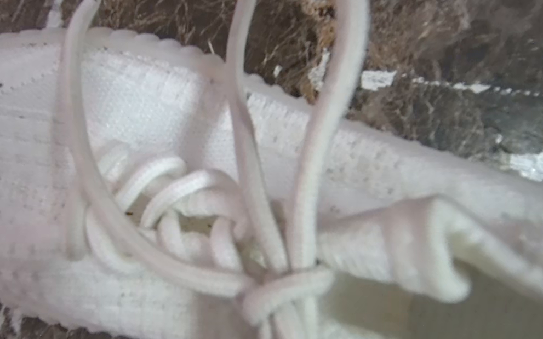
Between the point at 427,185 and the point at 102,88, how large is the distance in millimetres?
91

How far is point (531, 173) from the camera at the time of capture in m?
0.137

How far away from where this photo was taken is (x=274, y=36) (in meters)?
0.140

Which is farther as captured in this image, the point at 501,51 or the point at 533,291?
the point at 501,51

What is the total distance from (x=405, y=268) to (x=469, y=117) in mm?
92

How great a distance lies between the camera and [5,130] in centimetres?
10.4

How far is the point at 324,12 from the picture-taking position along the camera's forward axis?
142mm

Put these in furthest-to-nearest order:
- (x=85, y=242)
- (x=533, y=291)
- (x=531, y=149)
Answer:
1. (x=531, y=149)
2. (x=85, y=242)
3. (x=533, y=291)

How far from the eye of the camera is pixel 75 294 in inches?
3.48

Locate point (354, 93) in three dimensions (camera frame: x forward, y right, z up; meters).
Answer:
(0.138, 0.027, 0.024)

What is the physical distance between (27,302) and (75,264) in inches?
1.04

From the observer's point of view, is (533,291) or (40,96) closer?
(533,291)

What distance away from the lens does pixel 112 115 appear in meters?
0.102

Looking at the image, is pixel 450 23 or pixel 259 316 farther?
pixel 450 23

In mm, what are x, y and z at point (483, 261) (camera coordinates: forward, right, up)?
(66, 34, -15)

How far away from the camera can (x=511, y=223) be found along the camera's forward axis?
96 millimetres

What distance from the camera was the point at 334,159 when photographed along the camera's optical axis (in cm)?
10.3

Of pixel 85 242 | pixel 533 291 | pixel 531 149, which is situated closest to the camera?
pixel 533 291

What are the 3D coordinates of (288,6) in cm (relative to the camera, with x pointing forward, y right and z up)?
(14.2, 0.4, 5.4)

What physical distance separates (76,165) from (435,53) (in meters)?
0.122

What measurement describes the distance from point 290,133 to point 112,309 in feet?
0.213

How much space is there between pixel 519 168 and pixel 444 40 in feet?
0.155

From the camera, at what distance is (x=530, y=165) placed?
0.452 ft
